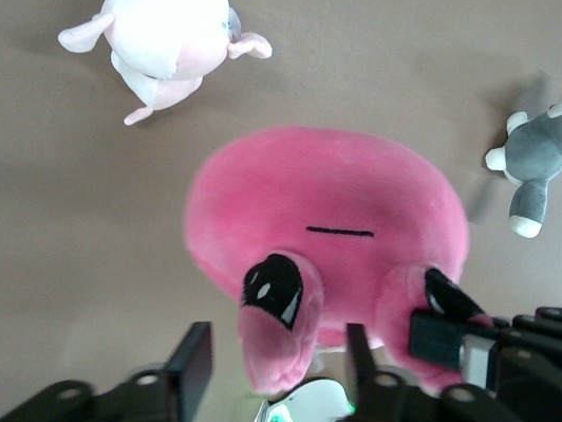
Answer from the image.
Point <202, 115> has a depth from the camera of 50.9 centimeters.
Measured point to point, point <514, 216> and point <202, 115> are 54.7 centimeters apart.
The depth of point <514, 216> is 68.5 centimeters.
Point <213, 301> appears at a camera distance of 61.4 centimeters.
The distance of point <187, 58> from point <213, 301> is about 38.2 centimeters.
